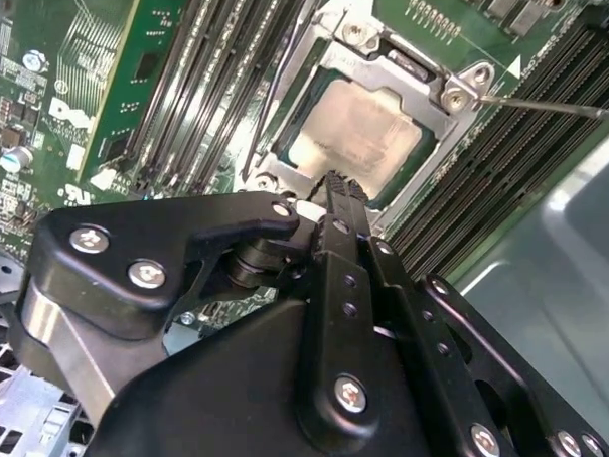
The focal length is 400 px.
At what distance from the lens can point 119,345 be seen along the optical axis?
0.067m

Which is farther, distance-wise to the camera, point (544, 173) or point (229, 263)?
point (544, 173)

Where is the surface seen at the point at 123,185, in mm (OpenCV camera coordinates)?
(-82, -19, 180)

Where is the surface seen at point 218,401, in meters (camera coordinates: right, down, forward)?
(-0.013, 0.025, 0.059)

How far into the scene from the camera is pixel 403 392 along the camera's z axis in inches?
3.03

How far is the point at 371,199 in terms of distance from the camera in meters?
0.173

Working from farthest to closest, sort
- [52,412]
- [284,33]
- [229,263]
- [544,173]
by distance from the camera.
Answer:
1. [52,412]
2. [544,173]
3. [284,33]
4. [229,263]

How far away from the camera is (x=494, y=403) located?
3.71 inches

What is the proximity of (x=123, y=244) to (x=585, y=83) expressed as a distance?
0.564 feet

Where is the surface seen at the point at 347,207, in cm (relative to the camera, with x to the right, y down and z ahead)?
(1.5, -0.7, 14.0)

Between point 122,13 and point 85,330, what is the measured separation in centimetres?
12.3

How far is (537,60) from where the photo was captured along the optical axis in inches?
5.80

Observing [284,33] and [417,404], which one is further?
[284,33]

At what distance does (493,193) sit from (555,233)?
30 millimetres

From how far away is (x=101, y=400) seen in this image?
2.42 inches

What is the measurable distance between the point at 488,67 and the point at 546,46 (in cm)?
2.2

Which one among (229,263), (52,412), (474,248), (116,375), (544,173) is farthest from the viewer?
(52,412)

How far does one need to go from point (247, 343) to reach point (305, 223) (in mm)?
58

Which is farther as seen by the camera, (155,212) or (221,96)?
(221,96)

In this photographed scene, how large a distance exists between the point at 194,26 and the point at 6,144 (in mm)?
99

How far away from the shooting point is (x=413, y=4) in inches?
5.41

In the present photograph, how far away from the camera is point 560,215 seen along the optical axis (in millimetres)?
172

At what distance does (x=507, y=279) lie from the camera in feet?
0.597
